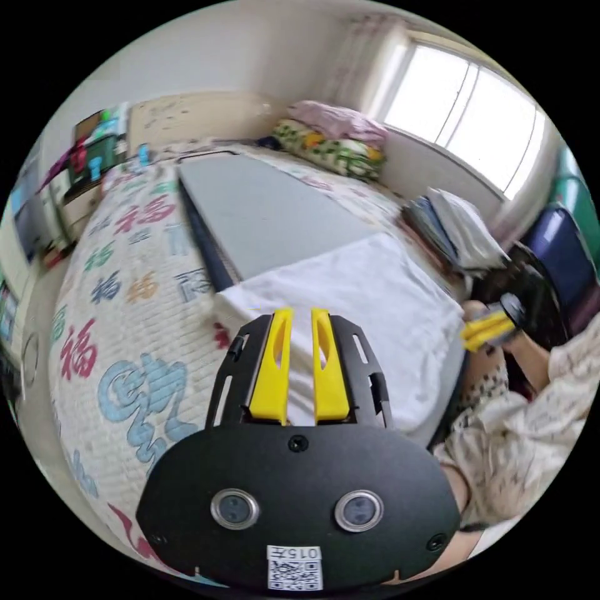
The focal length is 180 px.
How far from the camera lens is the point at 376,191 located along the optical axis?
1231mm

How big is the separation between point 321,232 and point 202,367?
0.46 meters

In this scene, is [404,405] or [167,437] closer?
[167,437]

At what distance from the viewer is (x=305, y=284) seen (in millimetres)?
362

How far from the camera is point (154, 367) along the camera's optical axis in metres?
0.21

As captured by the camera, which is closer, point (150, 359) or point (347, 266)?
point (150, 359)

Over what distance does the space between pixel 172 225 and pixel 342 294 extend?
51.8 cm

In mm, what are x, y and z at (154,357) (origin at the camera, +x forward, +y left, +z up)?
(223, 244, -84)

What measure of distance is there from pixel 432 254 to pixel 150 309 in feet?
3.44

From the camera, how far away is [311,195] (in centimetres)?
66.7

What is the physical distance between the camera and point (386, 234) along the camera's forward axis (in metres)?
0.65

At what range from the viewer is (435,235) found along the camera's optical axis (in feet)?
2.23

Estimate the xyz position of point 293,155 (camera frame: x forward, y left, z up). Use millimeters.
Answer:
(1413, 84, 1549)

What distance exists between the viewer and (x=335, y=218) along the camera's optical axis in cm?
58.2

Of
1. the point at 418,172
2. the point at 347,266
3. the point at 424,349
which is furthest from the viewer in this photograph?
the point at 418,172

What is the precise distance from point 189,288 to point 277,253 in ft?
0.68

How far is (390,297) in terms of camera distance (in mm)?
402

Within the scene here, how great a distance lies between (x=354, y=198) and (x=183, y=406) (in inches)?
43.69

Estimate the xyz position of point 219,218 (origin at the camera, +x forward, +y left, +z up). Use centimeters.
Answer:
(43.4, 23.5, 25.0)

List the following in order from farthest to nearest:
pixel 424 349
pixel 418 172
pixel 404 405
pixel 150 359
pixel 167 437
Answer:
pixel 418 172
pixel 424 349
pixel 404 405
pixel 150 359
pixel 167 437

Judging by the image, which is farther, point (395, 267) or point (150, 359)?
point (395, 267)

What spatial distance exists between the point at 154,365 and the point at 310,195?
2.543 feet

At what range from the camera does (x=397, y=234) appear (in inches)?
28.23
